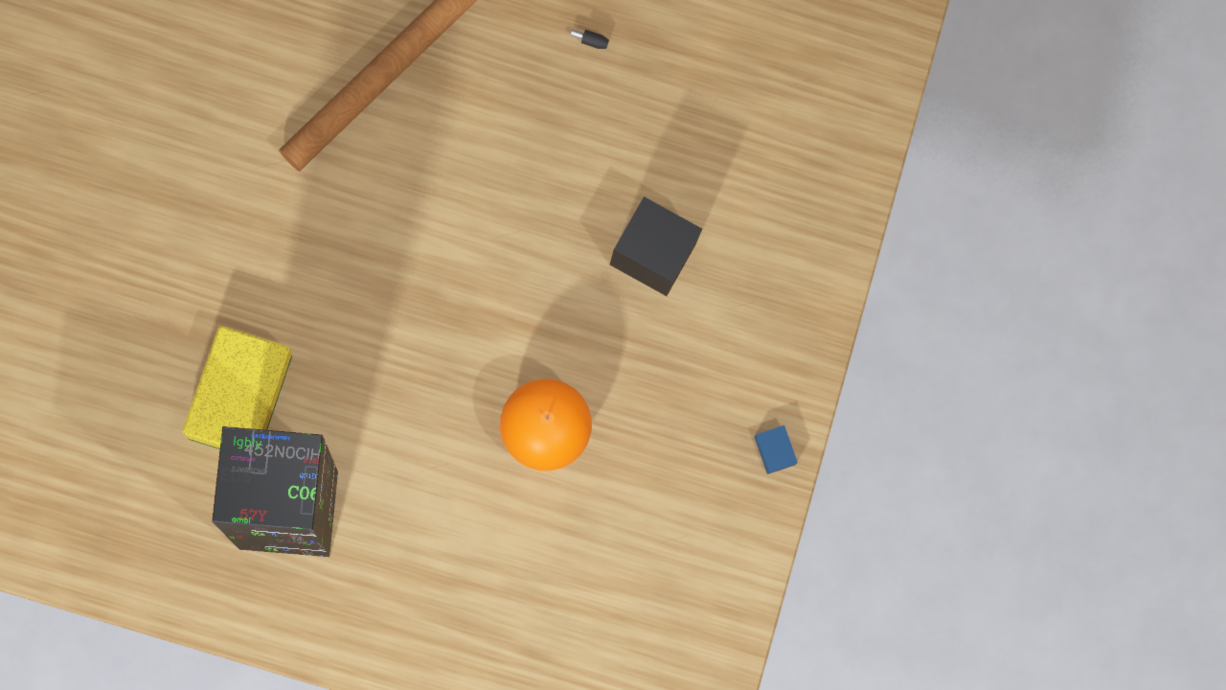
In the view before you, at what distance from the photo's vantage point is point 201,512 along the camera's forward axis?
181.2 centimetres

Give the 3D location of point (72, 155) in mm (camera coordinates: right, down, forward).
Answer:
(-442, -155, 1860)

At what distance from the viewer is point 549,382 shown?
1.794 metres

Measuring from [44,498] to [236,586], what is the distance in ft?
0.551

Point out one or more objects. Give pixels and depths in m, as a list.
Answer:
- box (275, 491): 1.618 m

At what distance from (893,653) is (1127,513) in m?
0.315

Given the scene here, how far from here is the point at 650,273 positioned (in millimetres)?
1825

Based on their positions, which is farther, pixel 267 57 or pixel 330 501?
pixel 267 57

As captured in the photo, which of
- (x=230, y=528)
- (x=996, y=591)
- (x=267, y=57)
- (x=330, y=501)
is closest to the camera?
(x=230, y=528)

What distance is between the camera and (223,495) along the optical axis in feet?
5.300

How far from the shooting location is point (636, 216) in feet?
5.979

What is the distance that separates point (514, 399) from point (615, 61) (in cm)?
31.2

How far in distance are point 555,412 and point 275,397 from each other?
0.227 metres

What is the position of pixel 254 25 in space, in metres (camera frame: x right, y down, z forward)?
(-0.298, -0.266, 1.890)

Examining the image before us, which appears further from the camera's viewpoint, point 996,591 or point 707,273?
point 996,591

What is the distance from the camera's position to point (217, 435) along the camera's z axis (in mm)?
1791

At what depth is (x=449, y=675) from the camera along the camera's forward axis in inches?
70.86

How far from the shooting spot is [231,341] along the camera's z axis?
1806 millimetres
